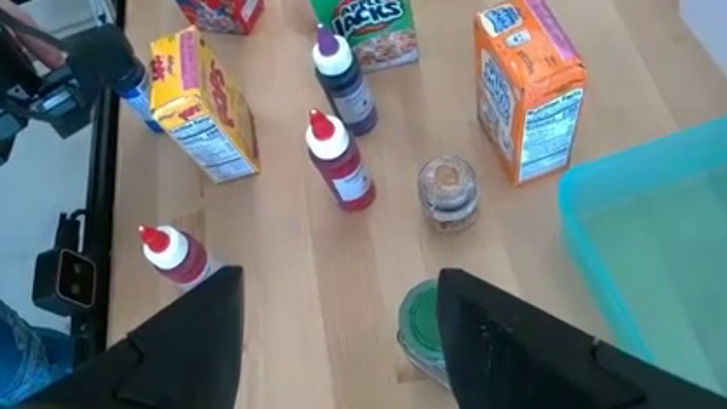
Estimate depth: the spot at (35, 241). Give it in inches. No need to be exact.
62 inches
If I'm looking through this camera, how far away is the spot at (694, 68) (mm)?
457 millimeters
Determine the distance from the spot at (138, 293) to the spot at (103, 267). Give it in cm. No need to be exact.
4 centimeters
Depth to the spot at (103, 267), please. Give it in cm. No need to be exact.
48 centimeters
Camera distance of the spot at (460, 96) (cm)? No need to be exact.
49 centimeters
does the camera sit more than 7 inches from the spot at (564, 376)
no
